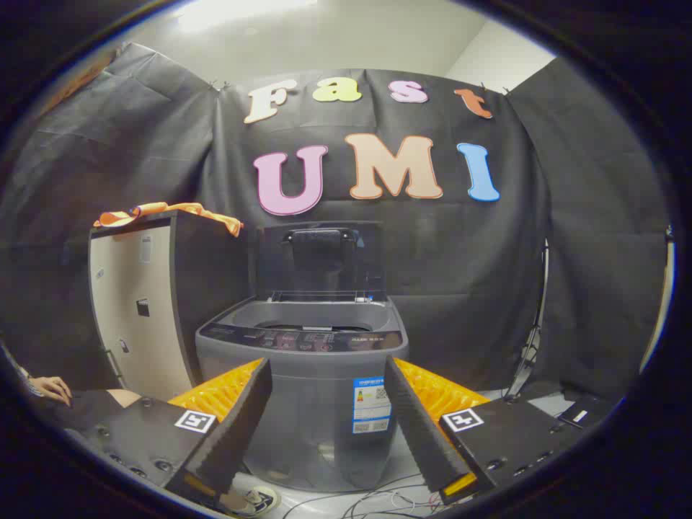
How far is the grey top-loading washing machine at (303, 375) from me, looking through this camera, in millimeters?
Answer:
307 millimeters from the camera.
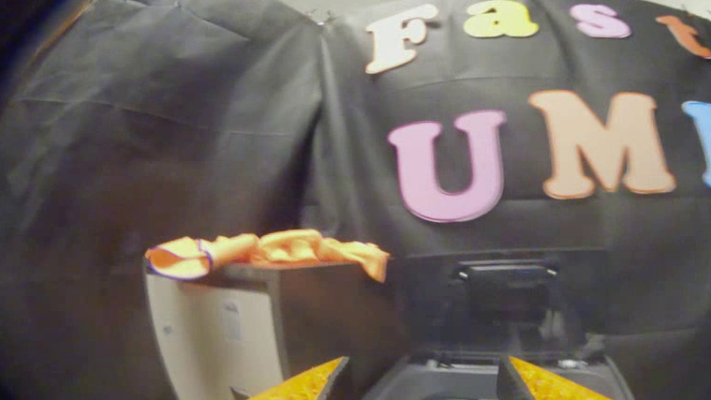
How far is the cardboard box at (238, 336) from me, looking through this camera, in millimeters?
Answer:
298 millimeters from the camera.
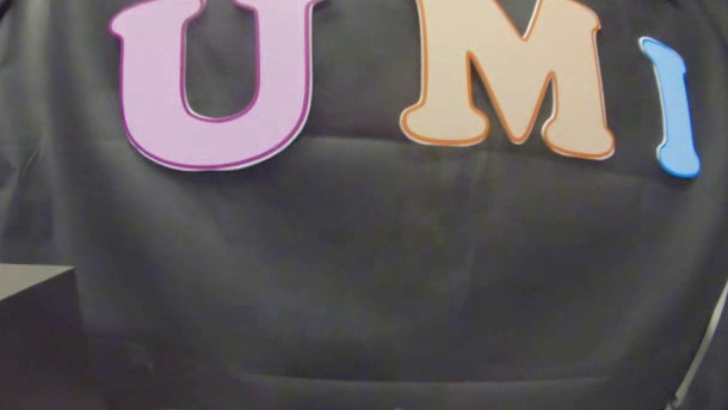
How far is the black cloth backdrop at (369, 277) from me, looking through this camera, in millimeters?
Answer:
479 millimeters from the camera.
